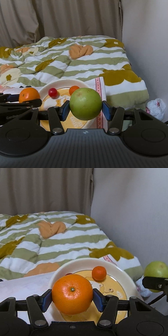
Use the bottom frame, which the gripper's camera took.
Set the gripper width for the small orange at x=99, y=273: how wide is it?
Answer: 37 mm
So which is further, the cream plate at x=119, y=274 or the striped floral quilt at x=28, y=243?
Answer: the striped floral quilt
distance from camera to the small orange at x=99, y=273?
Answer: 253 mm
